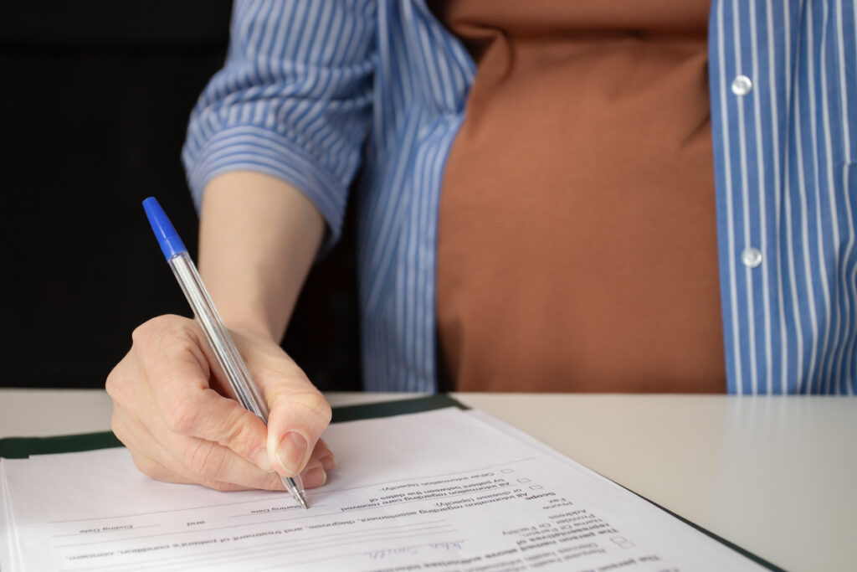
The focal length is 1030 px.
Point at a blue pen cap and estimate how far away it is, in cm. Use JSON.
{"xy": [163, 229], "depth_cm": 42.0}
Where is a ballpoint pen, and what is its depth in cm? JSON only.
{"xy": [212, 325], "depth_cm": 40.9}
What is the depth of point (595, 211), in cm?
60.5
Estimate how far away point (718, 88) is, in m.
0.580
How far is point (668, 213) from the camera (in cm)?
59.5
